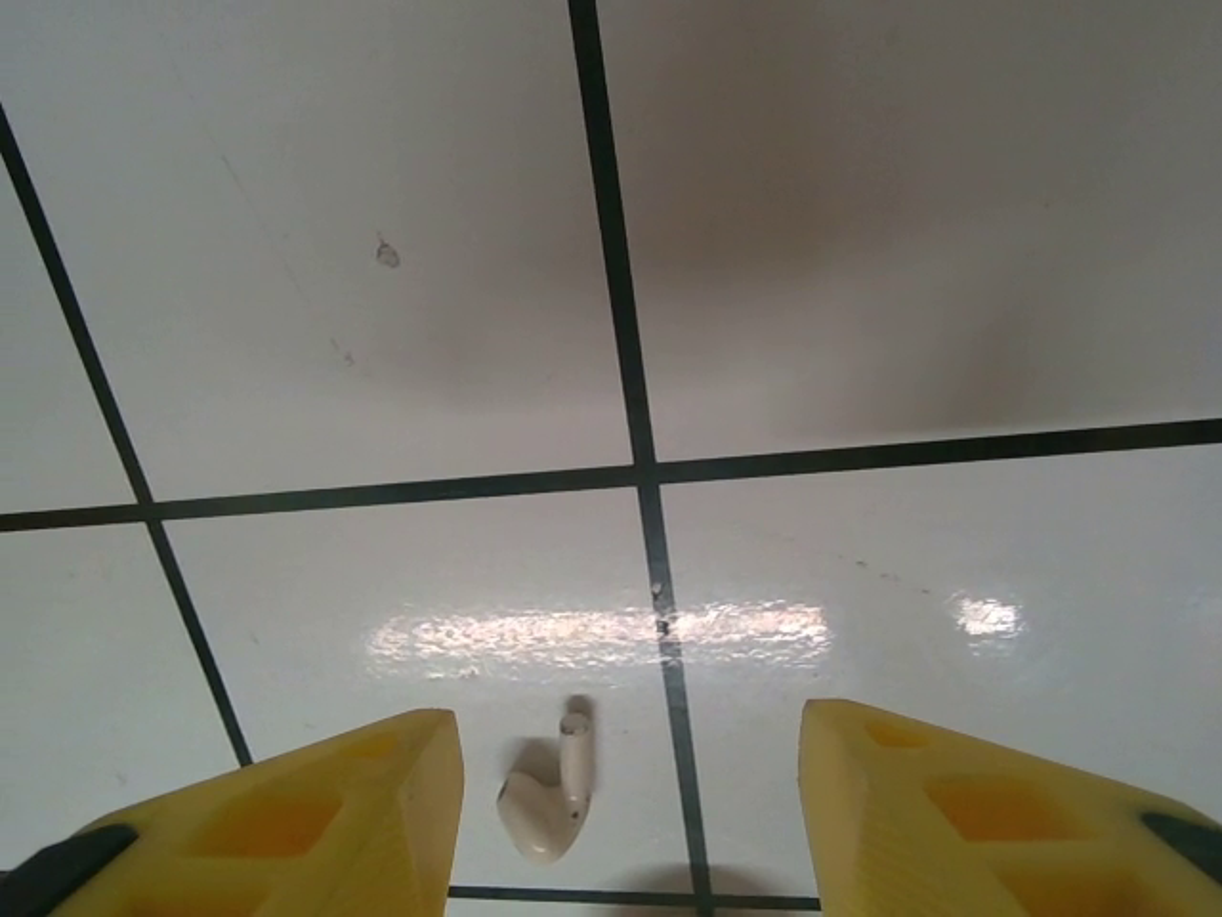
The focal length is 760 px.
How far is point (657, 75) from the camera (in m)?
0.106
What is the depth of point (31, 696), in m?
0.173
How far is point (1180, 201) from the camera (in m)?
0.102
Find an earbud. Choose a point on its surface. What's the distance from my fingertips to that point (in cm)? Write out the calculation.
Where the fingertips would meet: at (627, 744), depth: about 9.3 cm
Earbud: at (541, 816), depth: about 15.3 cm
Forward = object depth - fingertip depth = 15.3 - 9.3 = 6.0 cm
Right of the fingertips: about -1.6 cm
Down from the fingertips: about 3.7 cm
Distance = sqrt(forward^2 + right^2 + down^2) = sqrt(6.0^2 + (-1.6)^2 + 3.7^2) = 7.2 cm
